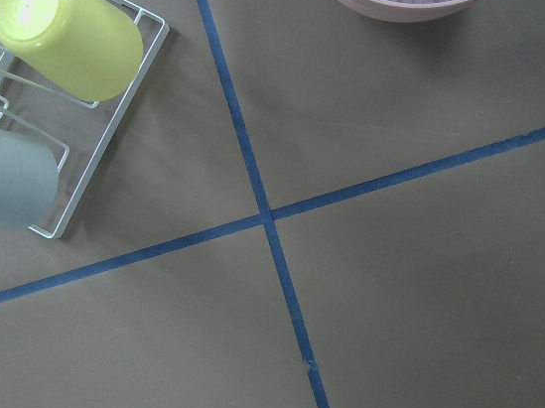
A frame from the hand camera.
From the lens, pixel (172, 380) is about 16.2 inches away.
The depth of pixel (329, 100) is 16.2 inches.
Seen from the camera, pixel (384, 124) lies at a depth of 16.0 inches.
